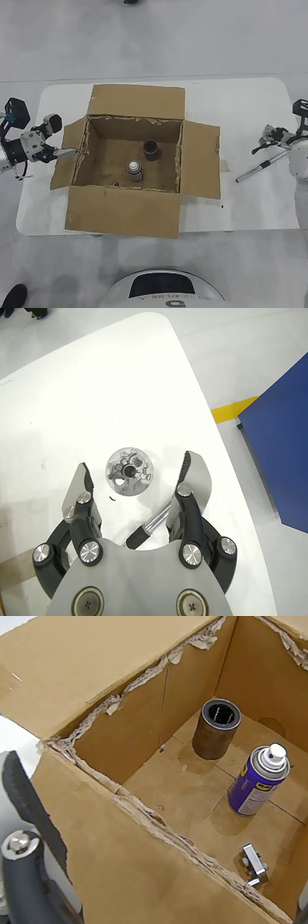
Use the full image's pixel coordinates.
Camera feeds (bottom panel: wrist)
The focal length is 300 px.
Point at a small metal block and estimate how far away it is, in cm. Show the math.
Location: (256, 863)
Opposite edges: (248, 844), (260, 884)
Size in the image = √((260 − 248)² + (884 − 844)²) = 42 px
Actual size ≈ 4.5 cm
Distance from the camera = focal length × actual size ÷ size in the image = 300 × 4.5 ÷ 42 = 32.1 cm
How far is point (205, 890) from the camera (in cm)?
17.8
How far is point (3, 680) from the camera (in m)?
0.232
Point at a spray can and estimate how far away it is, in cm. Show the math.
Location: (258, 781)
Opposite edges: (243, 767), (274, 791)
Size in the image = √((274 − 243)² + (791 − 767)²) = 39 px
Actual size ≈ 4.0 cm
Distance from the camera = focal length × actual size ÷ size in the image = 300 × 4.0 ÷ 39 = 30.8 cm
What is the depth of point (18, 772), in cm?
9.5
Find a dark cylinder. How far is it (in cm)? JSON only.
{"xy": [216, 728], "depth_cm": 36.0}
